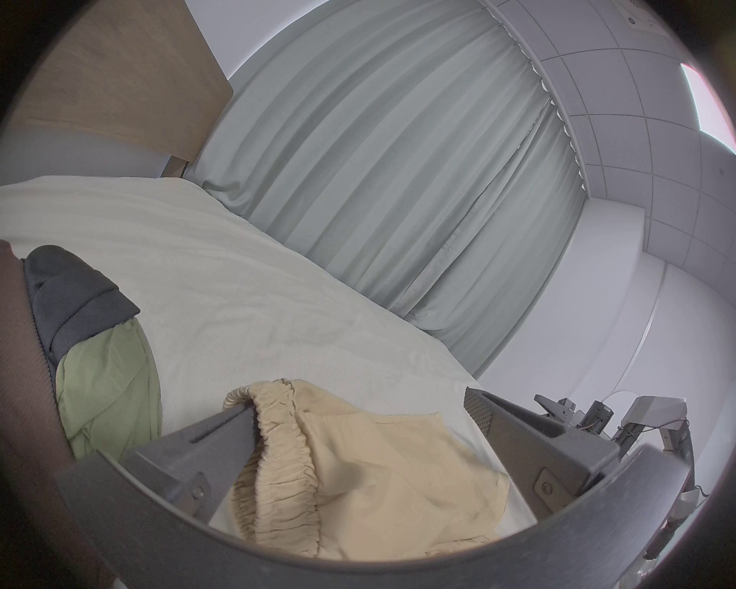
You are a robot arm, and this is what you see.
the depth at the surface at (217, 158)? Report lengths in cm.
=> 62.3 centimeters
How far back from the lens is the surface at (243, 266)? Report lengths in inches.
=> 16.9 inches
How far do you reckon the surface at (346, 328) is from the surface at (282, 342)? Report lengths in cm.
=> 25.3 centimeters
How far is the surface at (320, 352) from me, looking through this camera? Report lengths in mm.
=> 359 millimeters
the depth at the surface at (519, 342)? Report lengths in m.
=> 1.687 meters
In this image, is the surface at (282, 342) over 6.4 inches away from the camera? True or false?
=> true
